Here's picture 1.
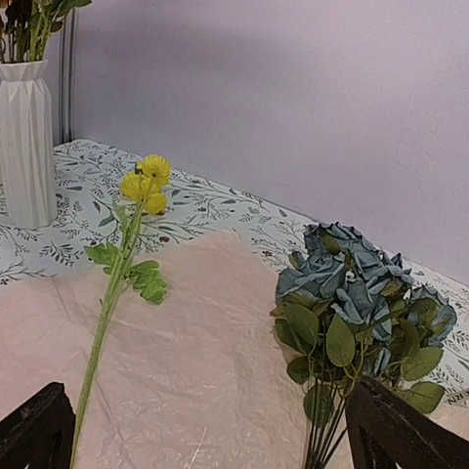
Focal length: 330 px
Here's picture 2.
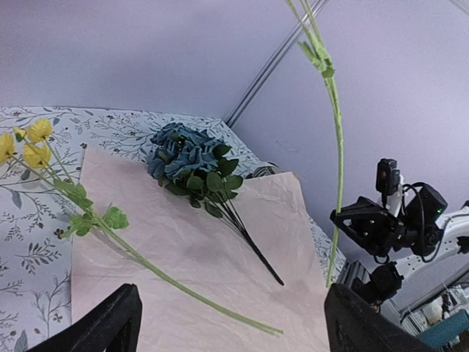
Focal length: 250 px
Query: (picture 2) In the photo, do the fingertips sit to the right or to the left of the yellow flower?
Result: Right
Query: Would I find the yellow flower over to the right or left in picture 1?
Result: Left
